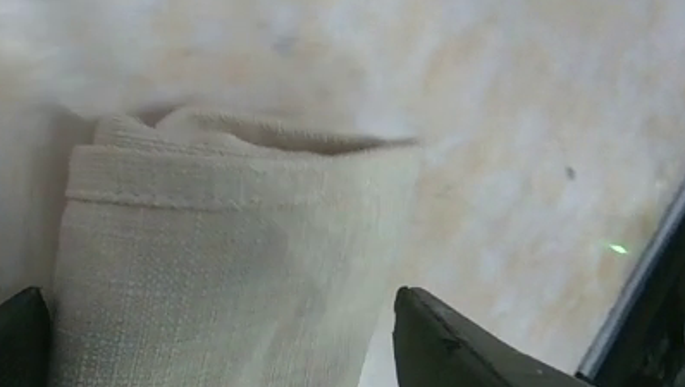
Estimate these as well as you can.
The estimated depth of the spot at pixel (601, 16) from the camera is twenty-nine centimetres.
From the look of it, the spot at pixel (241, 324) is sixteen centimetres from the camera.
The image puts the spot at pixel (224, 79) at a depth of seventeen centimetres.
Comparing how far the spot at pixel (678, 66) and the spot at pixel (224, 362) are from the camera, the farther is the spot at pixel (678, 66).
